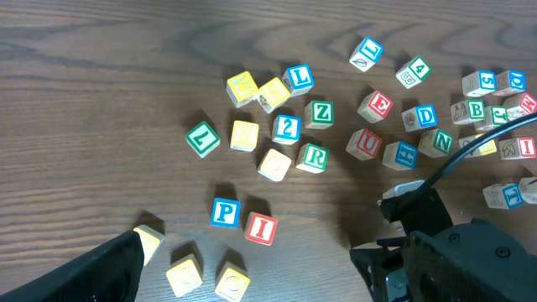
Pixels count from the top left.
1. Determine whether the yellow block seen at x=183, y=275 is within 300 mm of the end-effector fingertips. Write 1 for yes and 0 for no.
1
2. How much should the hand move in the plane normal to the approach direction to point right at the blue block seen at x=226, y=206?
left by 49 mm, down by 121 mm
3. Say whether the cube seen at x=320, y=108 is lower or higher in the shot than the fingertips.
higher
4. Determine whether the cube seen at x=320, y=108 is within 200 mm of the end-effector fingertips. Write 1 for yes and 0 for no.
0
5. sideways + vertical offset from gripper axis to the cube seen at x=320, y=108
right by 64 mm, down by 33 mm
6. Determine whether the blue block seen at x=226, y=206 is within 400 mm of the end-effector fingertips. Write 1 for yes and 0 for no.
1
